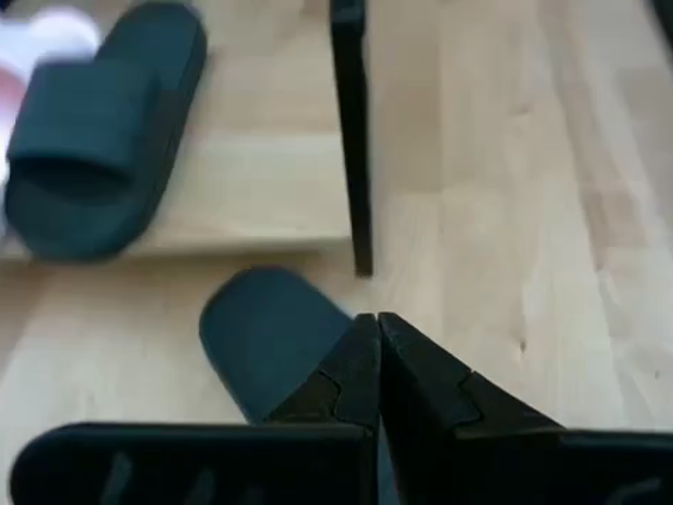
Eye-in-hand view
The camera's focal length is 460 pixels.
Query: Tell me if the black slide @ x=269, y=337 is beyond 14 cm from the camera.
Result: Yes
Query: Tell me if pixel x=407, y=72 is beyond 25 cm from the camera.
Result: Yes
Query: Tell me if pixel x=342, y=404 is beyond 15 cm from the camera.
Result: No
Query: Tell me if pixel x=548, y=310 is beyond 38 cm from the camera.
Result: No
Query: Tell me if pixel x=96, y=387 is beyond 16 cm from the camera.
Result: Yes
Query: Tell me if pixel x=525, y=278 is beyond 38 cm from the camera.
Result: No
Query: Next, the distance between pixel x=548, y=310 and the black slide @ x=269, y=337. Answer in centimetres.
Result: About 17.3 cm
